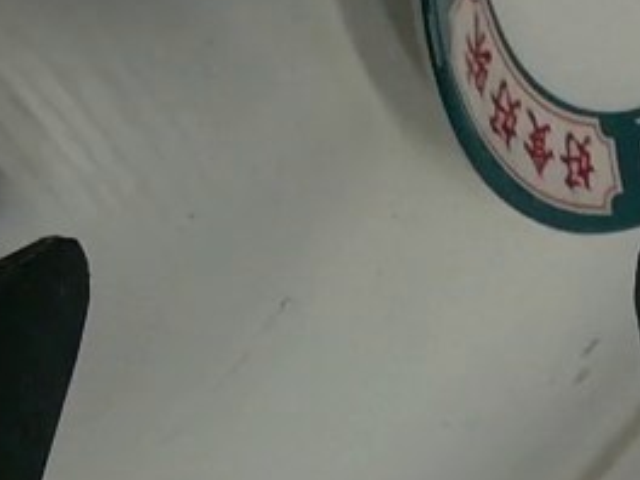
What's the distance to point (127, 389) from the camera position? 19.2 centimetres
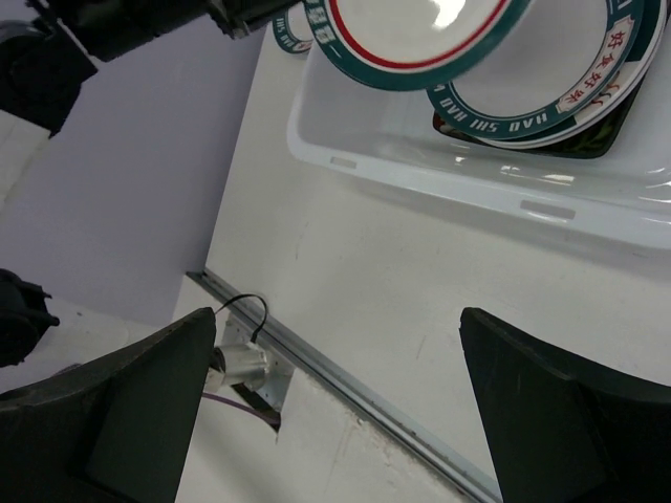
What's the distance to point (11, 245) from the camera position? 67.0 centimetres
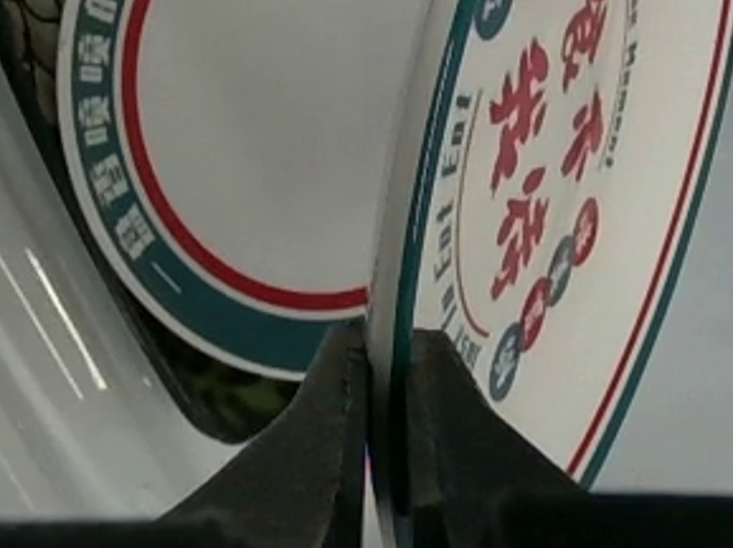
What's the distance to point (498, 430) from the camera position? 10.1 centimetres
